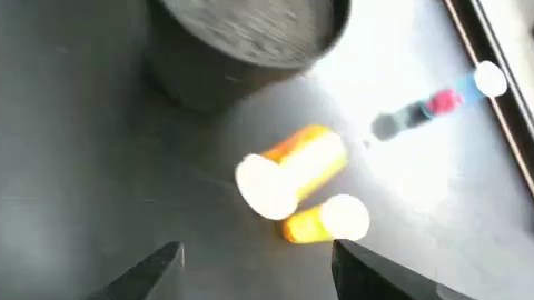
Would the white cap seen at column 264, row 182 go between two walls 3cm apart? no
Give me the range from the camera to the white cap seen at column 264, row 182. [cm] About 26.1cm from the camera.
